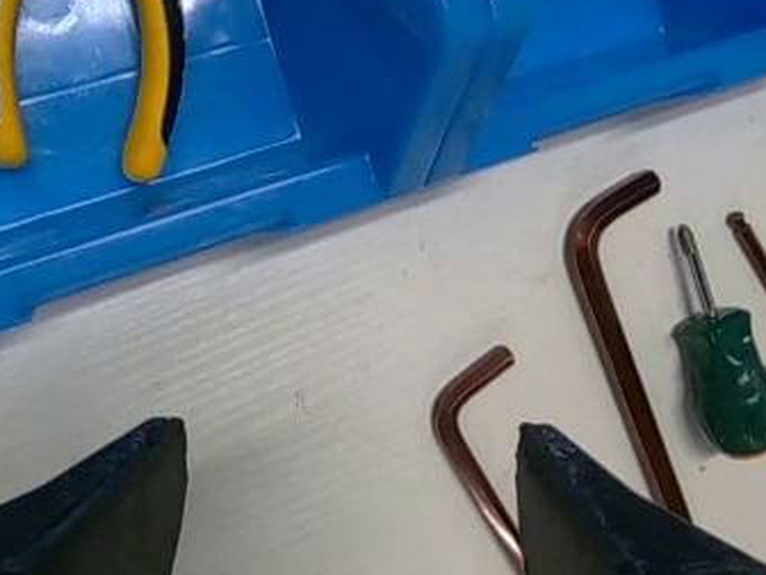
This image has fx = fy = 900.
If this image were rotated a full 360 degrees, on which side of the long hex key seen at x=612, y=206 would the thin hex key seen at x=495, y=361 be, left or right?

left

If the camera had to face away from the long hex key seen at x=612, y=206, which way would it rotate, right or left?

left

